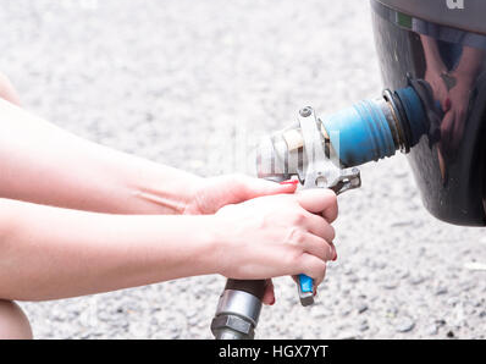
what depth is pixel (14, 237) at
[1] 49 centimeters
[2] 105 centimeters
2

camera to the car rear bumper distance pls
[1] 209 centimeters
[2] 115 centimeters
2

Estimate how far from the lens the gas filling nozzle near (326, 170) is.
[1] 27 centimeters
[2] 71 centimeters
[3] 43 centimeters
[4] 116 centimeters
4

